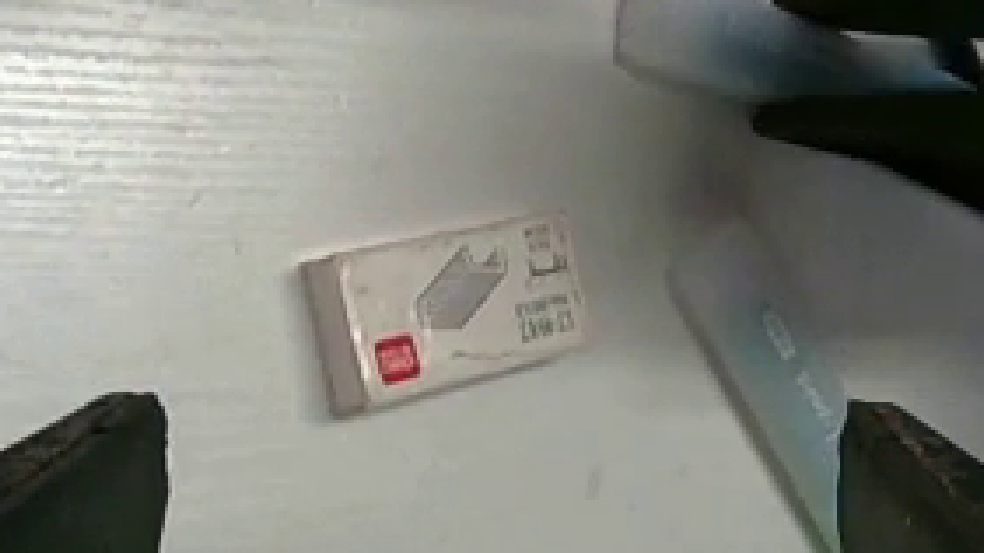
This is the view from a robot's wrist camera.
Q: how wide is the small white staple box near (449, 316), more than 1 cm? Answer yes or no.
A: Yes
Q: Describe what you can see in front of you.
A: A small pale box with a red logo, printed text and a drawing of staples lies on a whitish surface with faint grain lines. To its right is a blurry, pale bluish-green object with light markings, and another translucent bluish object is near the dark shape at the top right. Dark gripper fingers show at the lower left and lower right edges.
Q: The small white staple box near (449, 316) — depth in cm? Use a full sentence.
A: The range from the camera to the small white staple box near (449, 316) is 26.9 cm.
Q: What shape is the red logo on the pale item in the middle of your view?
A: It is roughly square with rounded corners.
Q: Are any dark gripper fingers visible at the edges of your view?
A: Yes, they are.
Q: Measure the small white staple box near (449, 316) for me, longest side. Report lengths in cm. Use a full sentence.
A: Taking its longest dimension, the small white staple box near (449, 316) measures about 5.6 cm.
